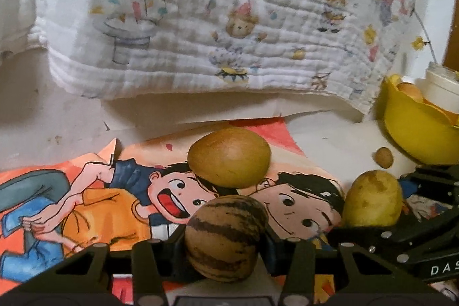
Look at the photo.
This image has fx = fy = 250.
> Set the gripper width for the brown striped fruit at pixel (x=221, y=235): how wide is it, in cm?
~3.9 centimetres.
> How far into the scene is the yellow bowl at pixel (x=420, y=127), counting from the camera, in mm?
~277 millimetres.
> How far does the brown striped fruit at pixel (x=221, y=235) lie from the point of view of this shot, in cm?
~11.7 centimetres.
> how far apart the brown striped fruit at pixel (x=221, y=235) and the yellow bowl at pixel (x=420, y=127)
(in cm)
~34.8 centimetres.
